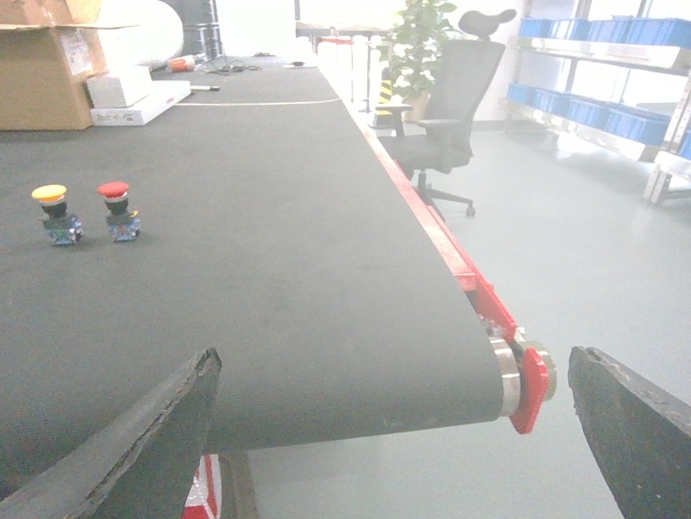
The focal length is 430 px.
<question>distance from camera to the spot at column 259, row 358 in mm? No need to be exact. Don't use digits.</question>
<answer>four hundred eighteen millimetres</answer>
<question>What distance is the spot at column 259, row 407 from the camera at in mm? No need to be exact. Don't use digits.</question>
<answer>three hundred eighty-four millimetres</answer>
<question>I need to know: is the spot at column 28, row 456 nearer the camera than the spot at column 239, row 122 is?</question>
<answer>yep</answer>
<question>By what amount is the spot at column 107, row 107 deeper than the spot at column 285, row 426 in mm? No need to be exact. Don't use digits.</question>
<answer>eight hundred eleven millimetres</answer>
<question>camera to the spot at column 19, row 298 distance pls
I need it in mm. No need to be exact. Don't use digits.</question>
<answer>four hundred ninety-four millimetres</answer>
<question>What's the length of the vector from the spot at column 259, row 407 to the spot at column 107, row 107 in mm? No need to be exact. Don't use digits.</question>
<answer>one thousand one hundred sixty-one millimetres</answer>
